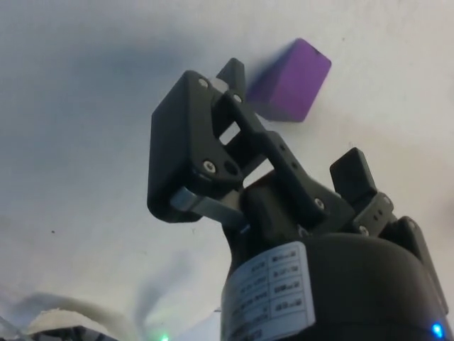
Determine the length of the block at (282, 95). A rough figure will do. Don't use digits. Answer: Five centimetres.
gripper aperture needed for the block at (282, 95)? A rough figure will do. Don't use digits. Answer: Three centimetres.
